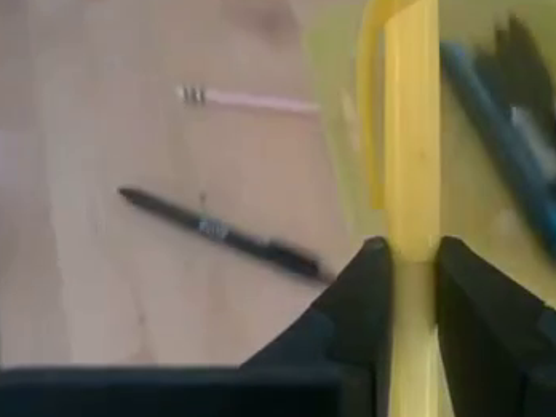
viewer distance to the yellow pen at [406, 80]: 10.3 centimeters
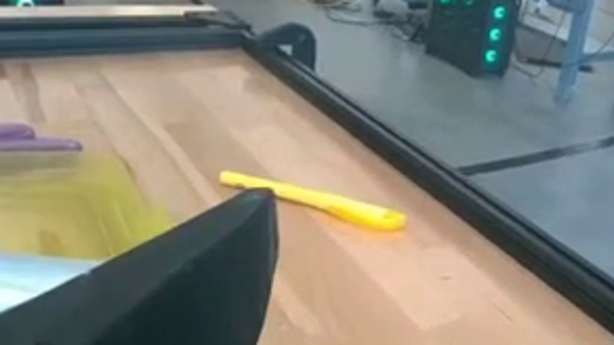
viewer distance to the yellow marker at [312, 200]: 49.4 centimeters
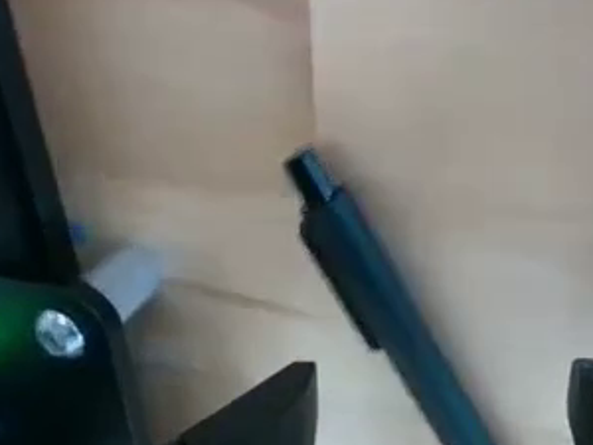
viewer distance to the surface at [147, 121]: 12.5 centimeters
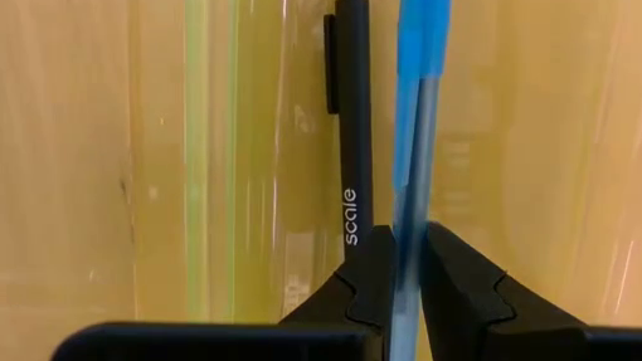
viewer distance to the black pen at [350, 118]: 10.6 centimeters
